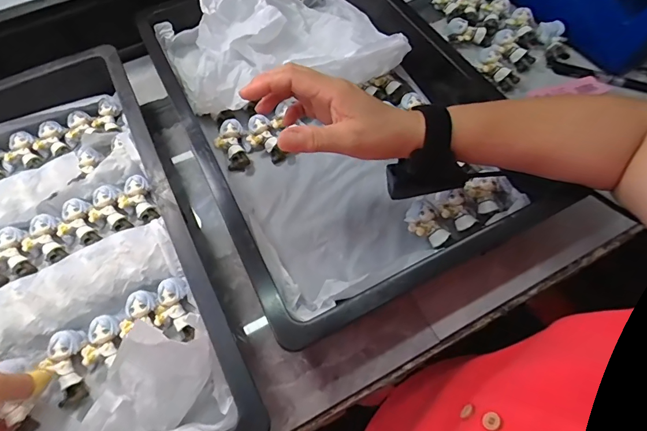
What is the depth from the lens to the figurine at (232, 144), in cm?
48.8
